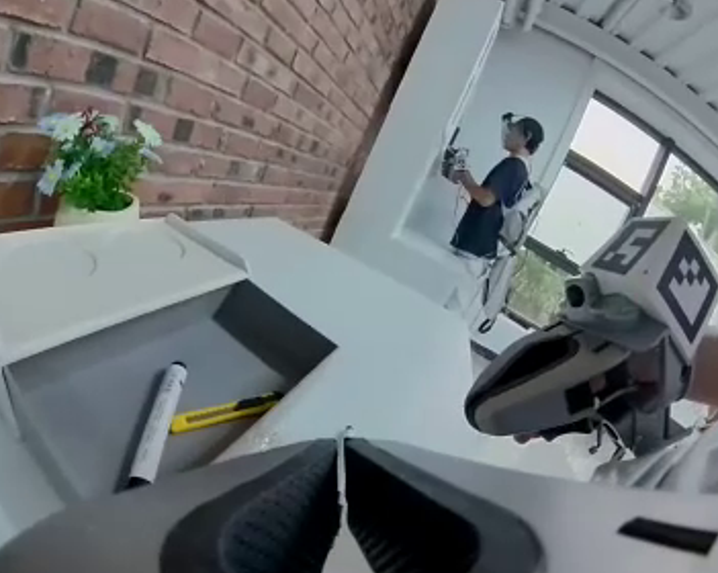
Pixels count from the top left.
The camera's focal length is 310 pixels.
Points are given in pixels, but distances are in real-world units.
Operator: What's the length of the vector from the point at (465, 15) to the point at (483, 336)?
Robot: 222.0 centimeters
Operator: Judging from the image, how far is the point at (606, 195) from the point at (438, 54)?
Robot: 218.4 centimeters
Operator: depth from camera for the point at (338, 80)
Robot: 83.0 centimeters
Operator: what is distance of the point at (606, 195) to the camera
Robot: 226.4 centimeters
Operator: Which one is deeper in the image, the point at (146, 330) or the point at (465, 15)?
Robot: The point at (465, 15)
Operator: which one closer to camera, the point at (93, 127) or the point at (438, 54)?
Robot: The point at (93, 127)
